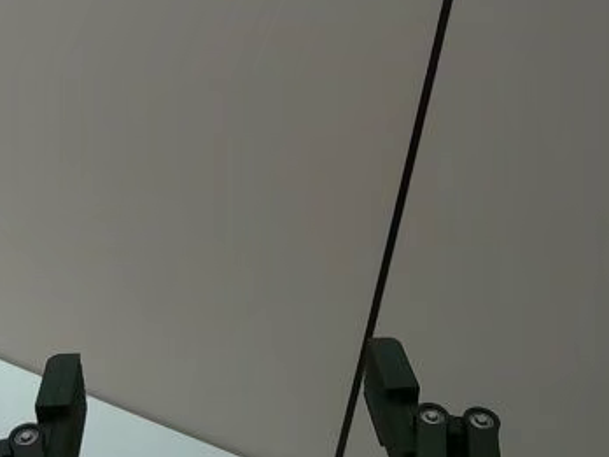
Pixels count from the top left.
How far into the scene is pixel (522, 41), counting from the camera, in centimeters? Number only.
31.9
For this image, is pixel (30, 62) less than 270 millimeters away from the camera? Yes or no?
No.
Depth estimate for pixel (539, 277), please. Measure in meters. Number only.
0.352
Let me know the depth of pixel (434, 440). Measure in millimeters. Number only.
146
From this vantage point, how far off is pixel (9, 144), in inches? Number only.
16.4
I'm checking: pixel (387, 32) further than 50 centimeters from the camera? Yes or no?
No.
